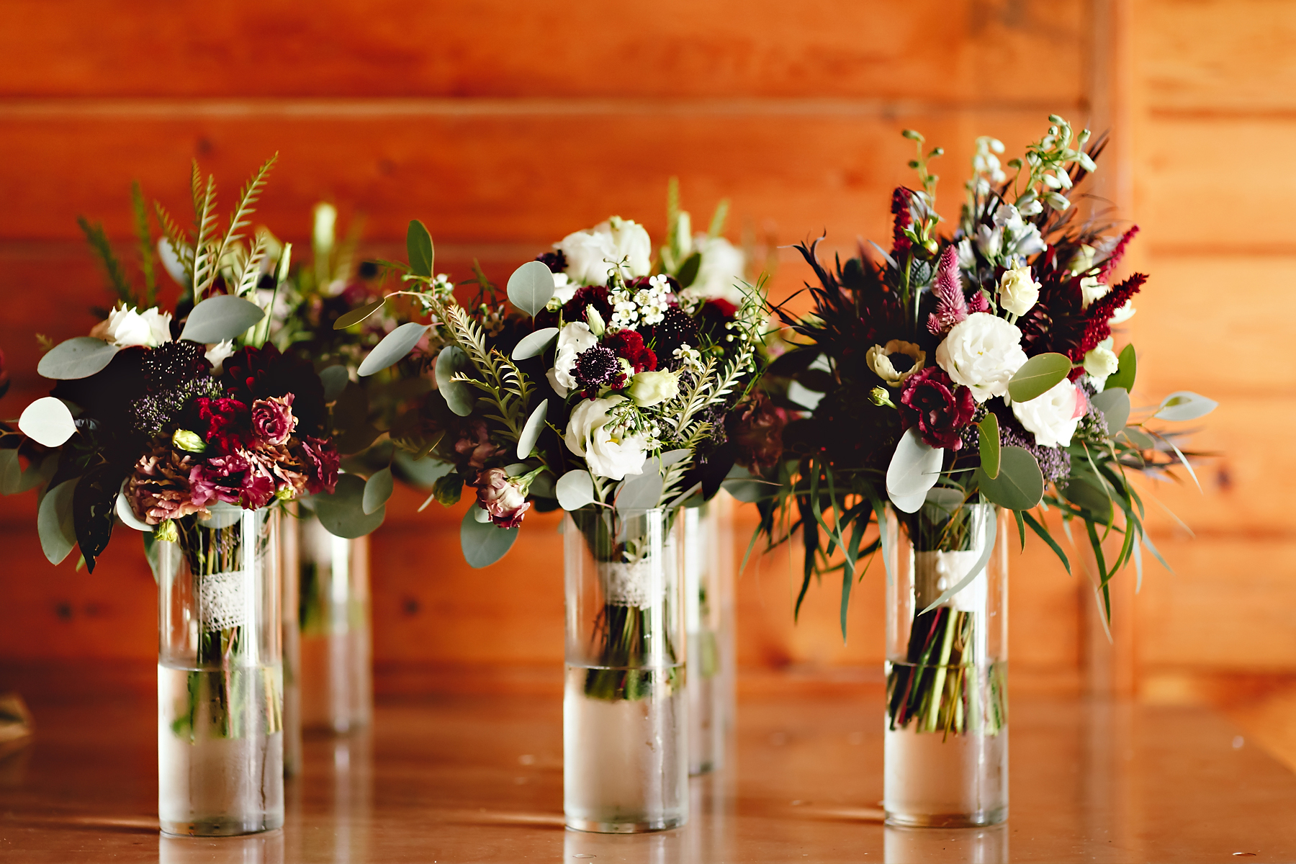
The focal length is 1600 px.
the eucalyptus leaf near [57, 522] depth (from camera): 125 centimeters.
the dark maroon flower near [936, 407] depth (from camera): 119 centimeters.
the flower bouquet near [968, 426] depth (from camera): 120 centimeters.
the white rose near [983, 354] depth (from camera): 117 centimeters.
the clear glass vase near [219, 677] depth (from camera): 125 centimeters.
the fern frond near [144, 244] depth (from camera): 135 centimeters.
